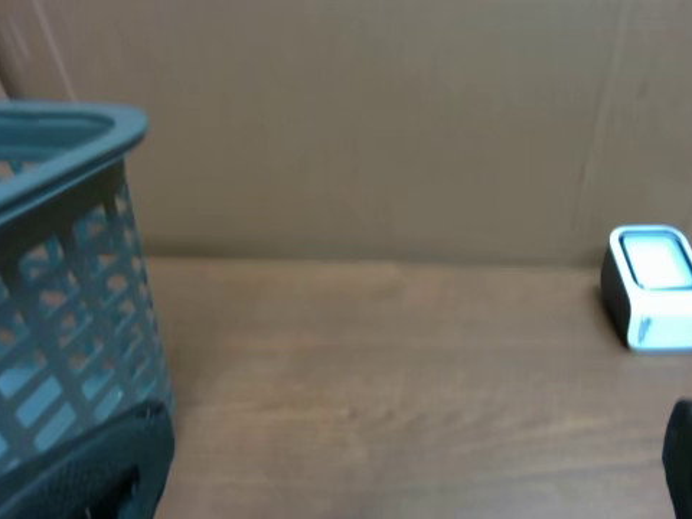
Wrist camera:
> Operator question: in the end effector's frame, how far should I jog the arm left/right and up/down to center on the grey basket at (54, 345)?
It's 7.7 in to the left and 3.2 in down.
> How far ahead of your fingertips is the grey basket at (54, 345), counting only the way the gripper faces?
It's 5.4 in.
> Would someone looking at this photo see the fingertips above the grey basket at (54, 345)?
No.
